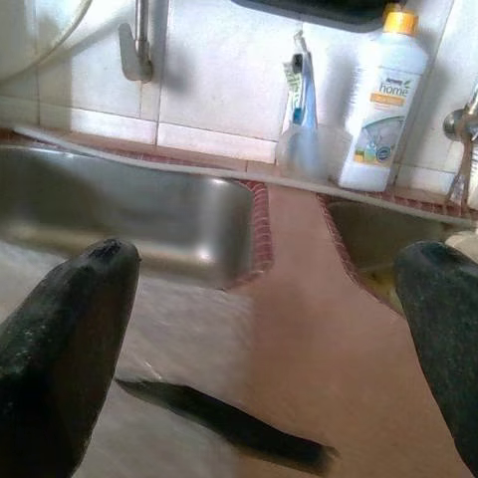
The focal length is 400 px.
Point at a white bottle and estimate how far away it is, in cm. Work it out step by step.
Pixel: (393, 64)
Edges: (353, 91), (409, 110)
Apparent size = sqrt((409 - 353)**2 + (110 - 91)**2) = 59 px
Actual size ~ 7.7 cm
Depth = focal length * actual size / apparent size = 400 * 7.7 / 59 = 52.2 cm
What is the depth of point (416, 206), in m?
0.566
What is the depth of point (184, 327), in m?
0.211
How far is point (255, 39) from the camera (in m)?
0.575
